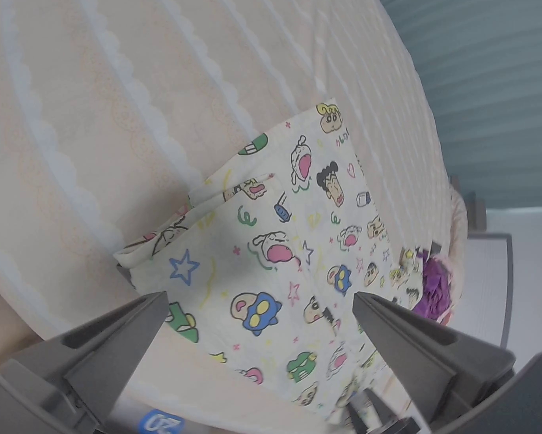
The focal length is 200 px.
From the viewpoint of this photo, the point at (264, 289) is 18.8 cm away.
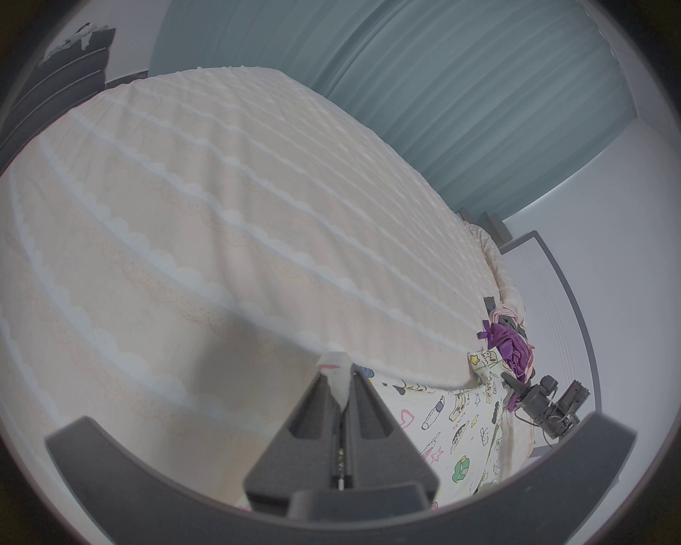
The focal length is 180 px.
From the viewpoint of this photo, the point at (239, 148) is 21.3 cm away.
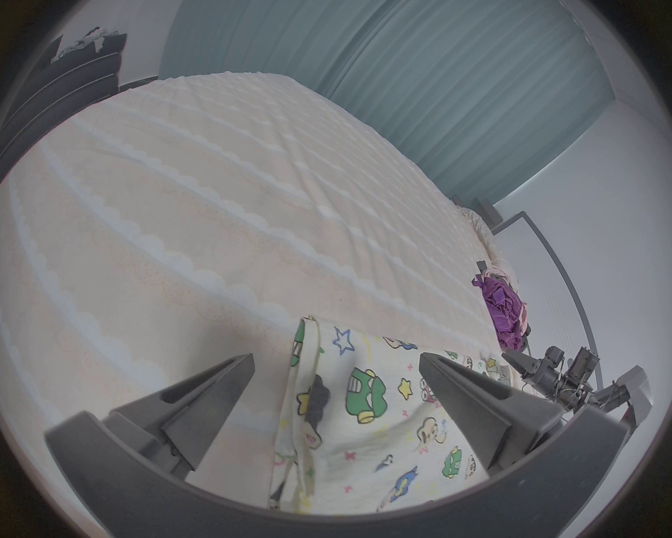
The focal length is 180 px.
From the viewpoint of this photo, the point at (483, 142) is 98.0 cm away.
